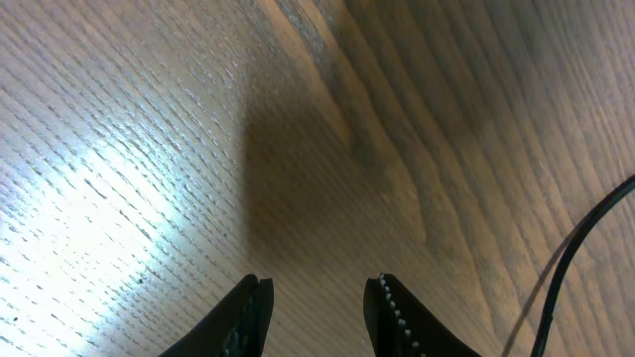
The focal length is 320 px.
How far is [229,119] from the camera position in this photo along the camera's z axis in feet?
0.385

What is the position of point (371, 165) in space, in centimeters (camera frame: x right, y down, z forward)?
(2.2, -0.6, 13.5)

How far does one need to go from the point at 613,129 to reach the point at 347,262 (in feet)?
0.490

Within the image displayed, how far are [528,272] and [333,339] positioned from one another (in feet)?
0.361

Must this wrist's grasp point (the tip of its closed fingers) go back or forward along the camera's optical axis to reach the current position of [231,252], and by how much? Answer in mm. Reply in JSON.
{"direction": "forward", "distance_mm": 35}

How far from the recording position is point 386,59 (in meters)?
0.125

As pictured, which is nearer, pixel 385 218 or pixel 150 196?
pixel 150 196

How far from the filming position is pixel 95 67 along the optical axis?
0.104 meters

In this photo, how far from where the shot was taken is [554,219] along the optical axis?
0.166m

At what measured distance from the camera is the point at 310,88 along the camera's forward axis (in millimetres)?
121

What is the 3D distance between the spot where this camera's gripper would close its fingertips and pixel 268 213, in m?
0.045

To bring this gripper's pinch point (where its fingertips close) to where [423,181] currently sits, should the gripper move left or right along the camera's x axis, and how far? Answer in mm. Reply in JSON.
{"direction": "right", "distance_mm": 47}

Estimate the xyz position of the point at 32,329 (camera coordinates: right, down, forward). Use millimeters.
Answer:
(-108, 57, 120)

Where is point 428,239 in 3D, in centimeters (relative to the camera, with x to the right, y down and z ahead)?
(5.1, 2.8, 15.1)

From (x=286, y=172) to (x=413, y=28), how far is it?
0.075m

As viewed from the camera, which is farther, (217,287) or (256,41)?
(217,287)

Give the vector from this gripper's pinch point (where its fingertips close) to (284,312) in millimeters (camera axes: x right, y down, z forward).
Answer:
(-15, 26, 48)

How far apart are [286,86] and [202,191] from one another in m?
0.050

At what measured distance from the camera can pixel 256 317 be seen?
0.088 metres

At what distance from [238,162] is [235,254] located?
1.51 inches

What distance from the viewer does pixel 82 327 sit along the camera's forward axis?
4.90 inches

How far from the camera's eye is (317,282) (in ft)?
0.469

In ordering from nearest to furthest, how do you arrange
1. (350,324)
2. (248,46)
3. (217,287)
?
(248,46), (217,287), (350,324)

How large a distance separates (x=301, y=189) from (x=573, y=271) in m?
0.166

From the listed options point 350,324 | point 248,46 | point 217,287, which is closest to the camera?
point 248,46

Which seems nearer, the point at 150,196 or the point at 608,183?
the point at 150,196

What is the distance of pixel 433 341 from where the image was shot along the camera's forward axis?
0.199 ft
